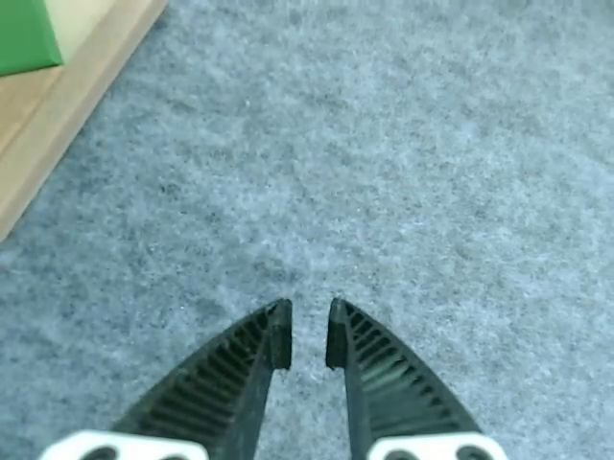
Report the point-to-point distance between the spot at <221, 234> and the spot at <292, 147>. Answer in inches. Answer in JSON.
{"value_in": 1.6}

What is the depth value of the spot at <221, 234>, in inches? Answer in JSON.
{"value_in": 5.7}

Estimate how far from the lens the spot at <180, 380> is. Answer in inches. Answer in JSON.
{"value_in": 3.5}

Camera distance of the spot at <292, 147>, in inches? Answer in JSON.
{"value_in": 6.1}

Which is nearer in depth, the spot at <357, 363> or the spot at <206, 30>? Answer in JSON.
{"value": "spot at <357, 363>"}

